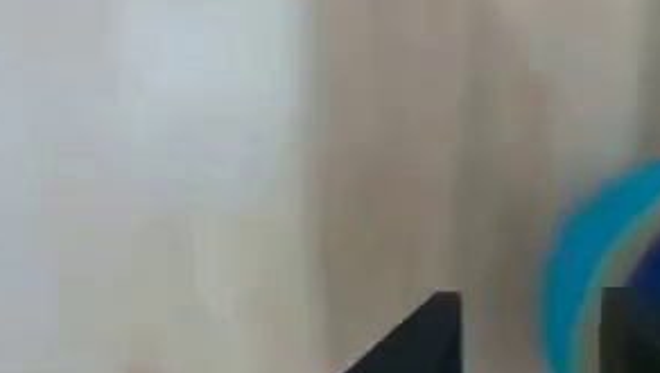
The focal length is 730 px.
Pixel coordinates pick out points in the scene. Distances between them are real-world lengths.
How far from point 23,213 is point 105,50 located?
0.046 m

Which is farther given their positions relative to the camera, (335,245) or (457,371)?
(335,245)

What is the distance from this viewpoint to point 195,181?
0.200 metres

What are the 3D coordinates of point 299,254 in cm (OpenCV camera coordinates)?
(-0.7, 1.8, 20.1)

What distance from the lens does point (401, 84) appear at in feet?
0.645

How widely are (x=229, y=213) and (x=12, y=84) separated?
0.061 metres

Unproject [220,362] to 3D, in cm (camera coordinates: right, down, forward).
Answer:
(-2.8, 4.7, 20.4)

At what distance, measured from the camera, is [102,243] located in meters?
0.202

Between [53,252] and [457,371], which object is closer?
[457,371]

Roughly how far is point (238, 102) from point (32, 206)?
58mm

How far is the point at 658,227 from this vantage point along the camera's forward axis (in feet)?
0.484

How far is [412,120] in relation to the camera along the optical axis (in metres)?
0.197

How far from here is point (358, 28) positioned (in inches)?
7.70

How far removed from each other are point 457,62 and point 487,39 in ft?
0.033

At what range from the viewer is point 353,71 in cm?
19.7

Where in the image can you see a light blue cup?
(572, 290)

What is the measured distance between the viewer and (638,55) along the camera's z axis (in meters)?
0.194
